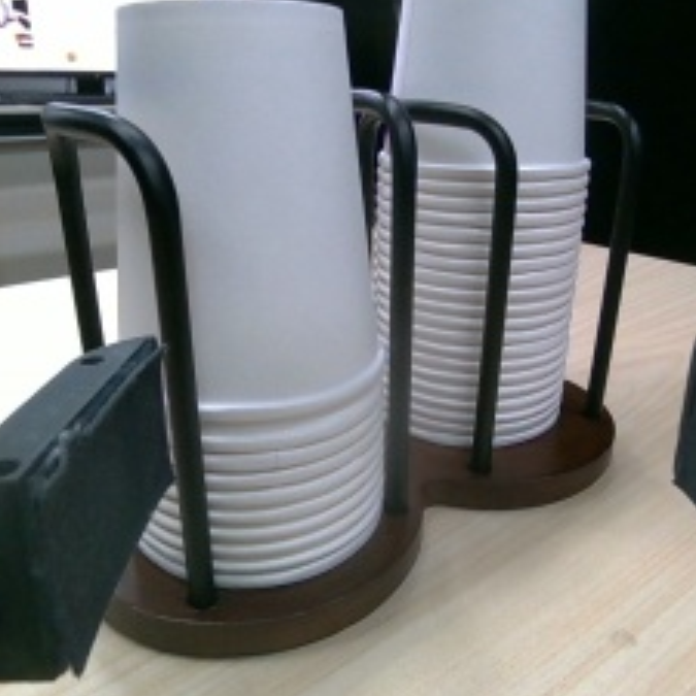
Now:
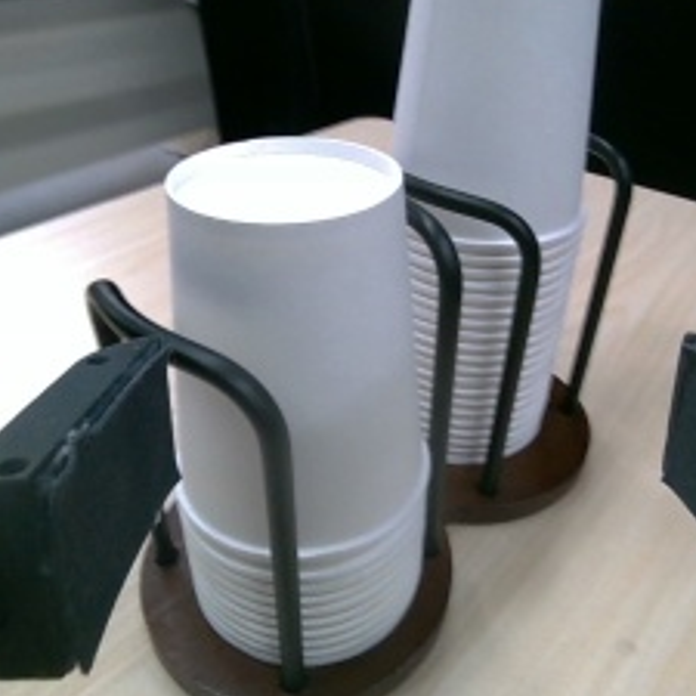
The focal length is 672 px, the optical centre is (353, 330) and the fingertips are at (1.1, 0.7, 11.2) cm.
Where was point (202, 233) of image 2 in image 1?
[134, 22]
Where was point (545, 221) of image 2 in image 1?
[537, 154]
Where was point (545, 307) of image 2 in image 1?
[544, 269]
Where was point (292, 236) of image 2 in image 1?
[210, 10]
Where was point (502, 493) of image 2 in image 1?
[496, 472]
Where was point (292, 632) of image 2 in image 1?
[197, 527]
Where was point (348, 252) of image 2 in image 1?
[266, 38]
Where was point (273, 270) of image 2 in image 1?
[192, 49]
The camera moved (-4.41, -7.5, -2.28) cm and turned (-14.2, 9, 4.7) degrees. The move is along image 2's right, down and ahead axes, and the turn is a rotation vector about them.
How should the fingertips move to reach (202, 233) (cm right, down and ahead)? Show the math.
In image 1: (134, 22)
Lens distortion: small
Without the rotation = (134, 22) rotated by (14.2, -9, -4.7) degrees = (-81, -217)
Disparity in y = -217 - 233 = -450 px
Pixels from centre = -217 - 330 = -547 px
Depth = (focal length × move down - pixels from centre × move ahead) / disparity = (672 × (-7.5) - (-547) × (-2.28)) / (-450) = (-5040 - 1247.16) / (-450) = -6287.16 / (-450) = 14.0 cm
Right of the camera = (x - centre x) × depth / focal length = (202 - 353) × 14.0 / 672 = -3.1 cm
Down from the camera = (y - centre y) × depth / focal length = (233 - 330) × 14.0 / 672 = -2.0 cm
Offset = (right, down, depth) - fingertips = (-3.1, -2.0, 14.0) - (1.1, 0.7, 11.2) = (-4.2, -2.7, 2.8) cm
Between the fingers? no
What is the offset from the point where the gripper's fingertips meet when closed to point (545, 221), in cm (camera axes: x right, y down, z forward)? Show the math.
In image 1: (537, 154)
Lens distortion: small
Without the rotation = (537, 154) rotated by (14.2, -9, -4.7) degrees = (417, -44)
Disparity in y = -44 - 221 = -265 px
Pixels from centre = -44 - 330 = -374 px
Depth = (focal length × move down - pixels from centre × move ahead) / disparity = (672 × (-7.5) - (-374) × (-2.28)) / (-265) = (-5040 - 852.72) / (-265) = -5892.72 / (-265) = 22.2 cm
Right of the camera = (x - centre x) × depth / focal length = (545 - 353) × 22.2 / 672 = 6.3 cm
Down from the camera = (y - centre y) × depth / focal length = (221 - 330) × 22.2 / 672 = -3.6 cm
Offset = (right, down, depth) - fingertips = (6.3, -3.6, 22.2) - (1.1, 0.7, 11.2) = (5.2, -4.3, 11.0) cm
Between the fingers? no
